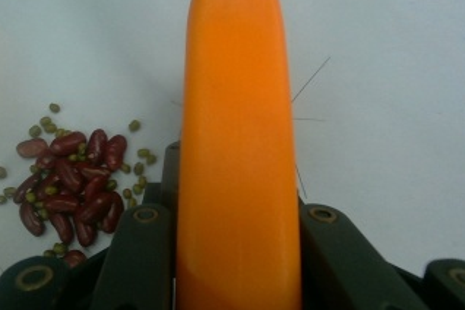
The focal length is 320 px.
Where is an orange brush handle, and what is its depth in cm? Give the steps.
Location: (237, 228)
Edge pixels: (182, 147), (293, 147)
Size in pixels = 293 - 182 = 111 px
Actual size ~ 2.5 cm
Depth = focal length * actual size / size in pixels = 320 * 2.5 / 111 = 7.2 cm
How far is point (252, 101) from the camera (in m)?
0.075
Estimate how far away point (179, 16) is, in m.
0.160
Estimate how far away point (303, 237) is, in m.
0.072
